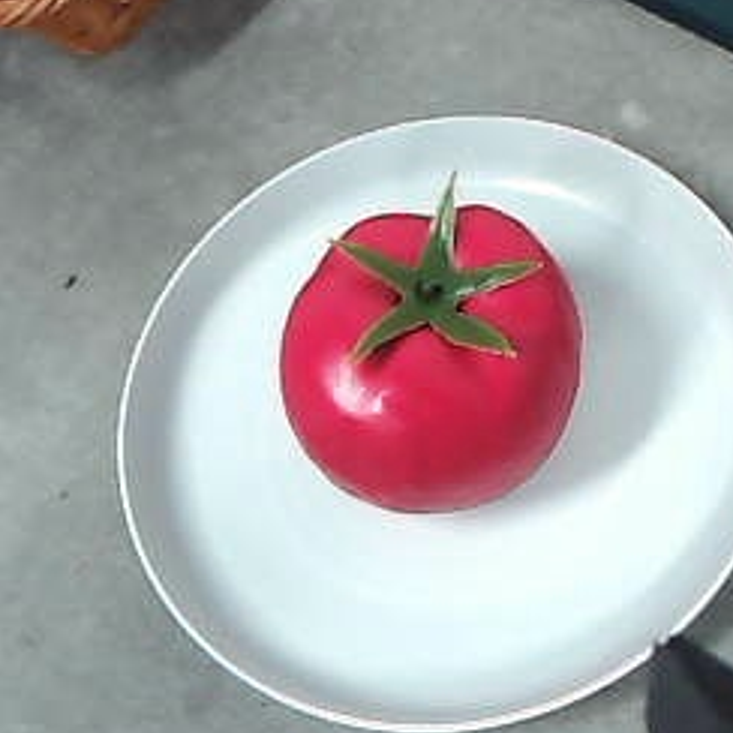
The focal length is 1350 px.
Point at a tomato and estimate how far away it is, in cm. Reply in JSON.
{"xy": [434, 334], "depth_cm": 33.0}
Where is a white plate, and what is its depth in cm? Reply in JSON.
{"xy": [368, 617], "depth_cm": 36.9}
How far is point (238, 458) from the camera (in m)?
0.401
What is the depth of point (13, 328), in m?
0.454
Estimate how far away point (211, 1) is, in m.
0.491
